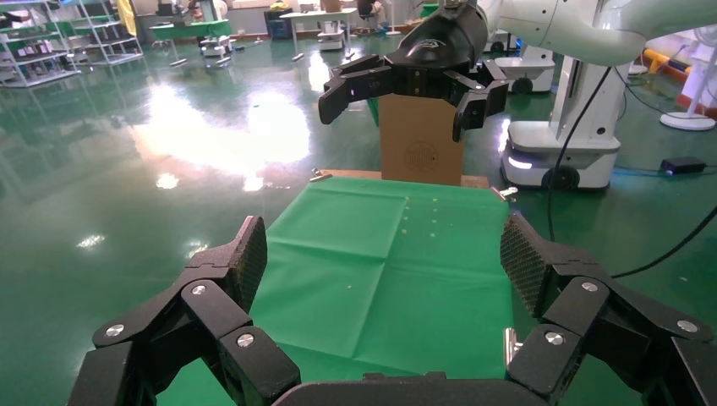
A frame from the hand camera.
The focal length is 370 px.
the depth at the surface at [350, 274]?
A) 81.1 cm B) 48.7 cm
A
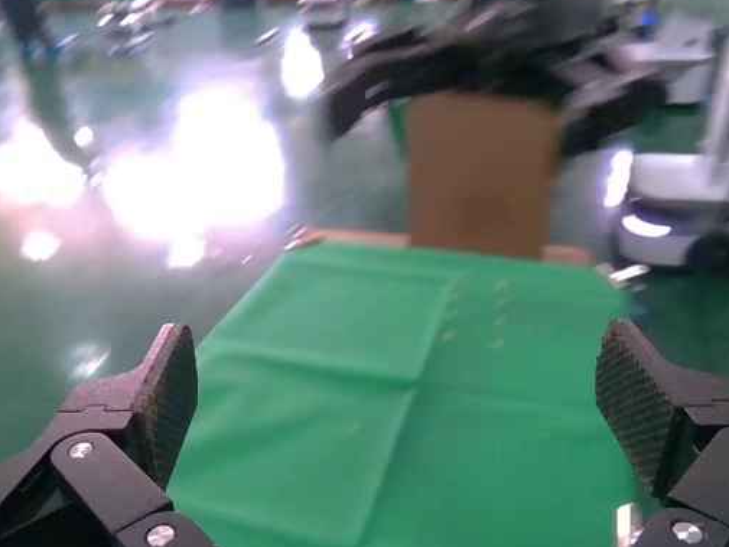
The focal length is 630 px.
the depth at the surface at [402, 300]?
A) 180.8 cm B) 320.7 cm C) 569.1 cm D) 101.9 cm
D
